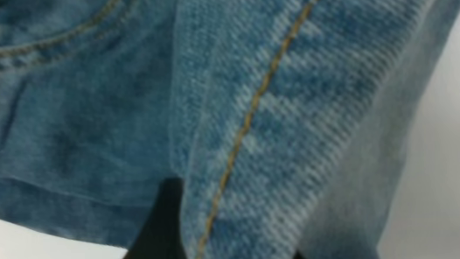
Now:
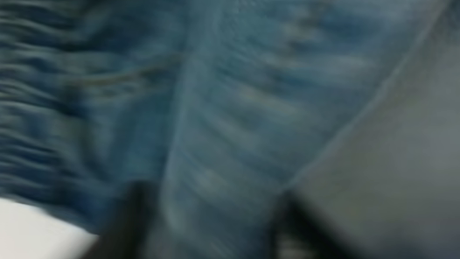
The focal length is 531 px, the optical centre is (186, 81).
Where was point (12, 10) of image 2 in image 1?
out of view
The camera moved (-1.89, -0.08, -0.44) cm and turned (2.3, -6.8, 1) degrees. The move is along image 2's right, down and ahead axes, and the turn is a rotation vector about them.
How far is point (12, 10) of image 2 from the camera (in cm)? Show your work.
Same point in image 1: out of view, so can't triangulate
Depth by eye ≈ 24.2 cm
